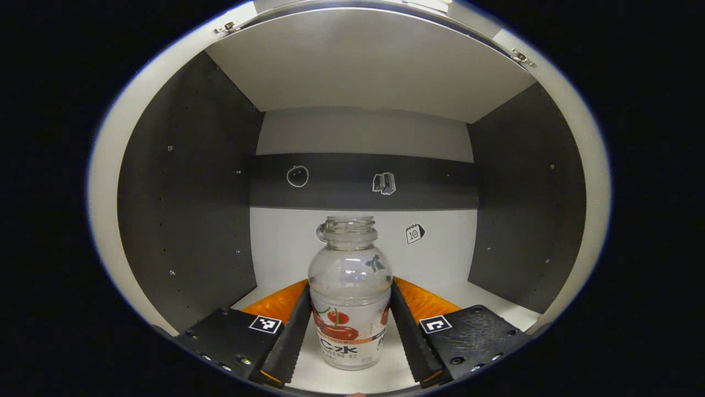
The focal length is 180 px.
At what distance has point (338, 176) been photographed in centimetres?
30.1

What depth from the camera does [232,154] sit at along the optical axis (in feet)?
0.744

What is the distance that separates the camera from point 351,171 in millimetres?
302

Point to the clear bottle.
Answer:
(350, 295)

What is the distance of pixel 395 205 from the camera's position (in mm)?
303

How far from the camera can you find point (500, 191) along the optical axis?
0.234 m

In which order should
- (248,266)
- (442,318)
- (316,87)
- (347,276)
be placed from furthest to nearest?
(248,266) → (316,87) → (347,276) → (442,318)

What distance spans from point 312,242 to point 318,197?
0.299 ft

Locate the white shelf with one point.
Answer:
(485, 295)

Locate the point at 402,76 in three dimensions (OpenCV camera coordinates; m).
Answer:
(0.079, -0.218, 0.198)

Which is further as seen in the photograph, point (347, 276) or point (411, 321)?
point (347, 276)

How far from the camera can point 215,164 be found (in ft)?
0.615

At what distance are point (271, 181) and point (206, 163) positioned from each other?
0.139 m

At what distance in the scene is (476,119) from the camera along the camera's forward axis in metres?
0.275

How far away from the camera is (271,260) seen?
0.981 feet

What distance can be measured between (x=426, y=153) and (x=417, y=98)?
0.398ft

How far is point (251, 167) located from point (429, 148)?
0.350m

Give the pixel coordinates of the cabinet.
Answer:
(187, 182)

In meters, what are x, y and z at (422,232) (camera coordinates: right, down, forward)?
(0.131, 0.067, 0.305)

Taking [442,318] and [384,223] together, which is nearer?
[442,318]
